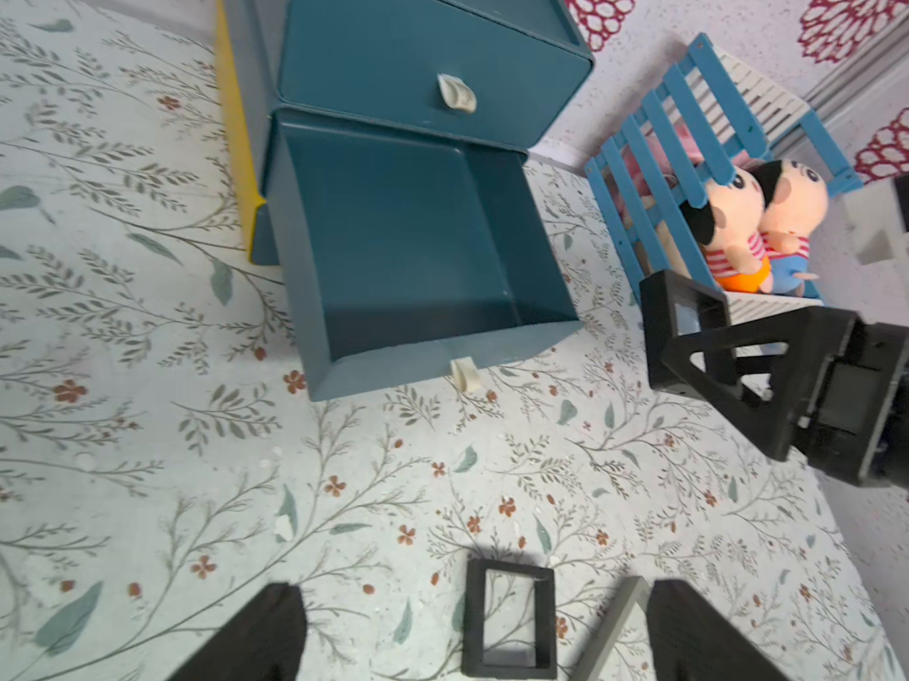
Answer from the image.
[request] So how long's the drawer at (374,38), in centimetres? A rough figure will do. Return JSON.
[reply] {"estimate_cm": 17}
[request] Tell me the distance from the viewpoint to the drawer at (374,38). (Unit: centimetres) A rough figure will do. Return JSON.
[reply] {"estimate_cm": 23}
